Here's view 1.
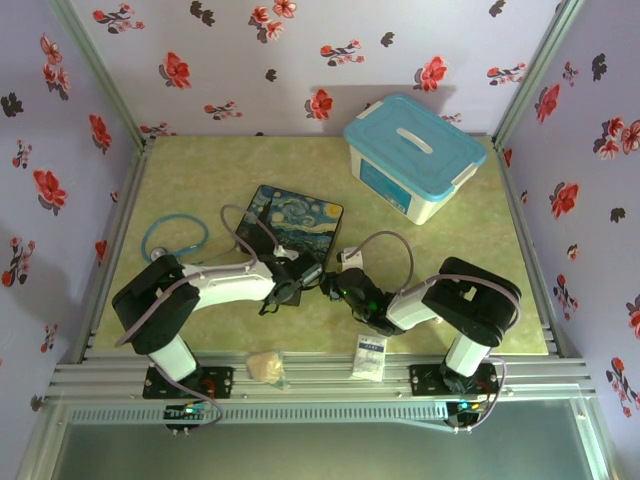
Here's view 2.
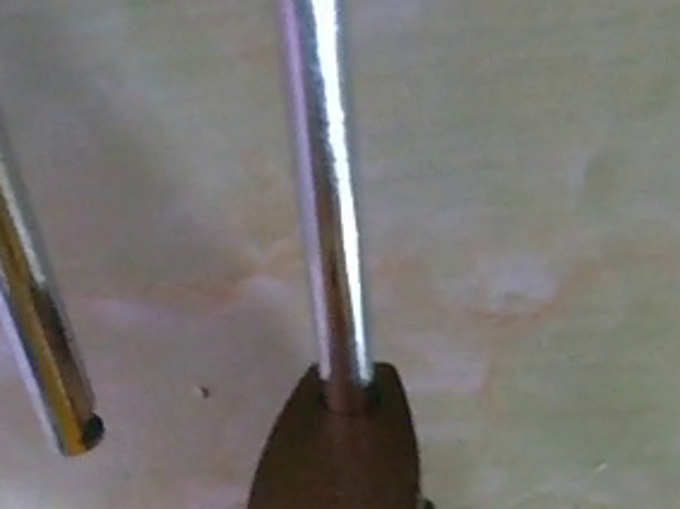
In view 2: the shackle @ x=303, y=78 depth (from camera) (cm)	7.0
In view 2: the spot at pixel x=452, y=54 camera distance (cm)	9.5
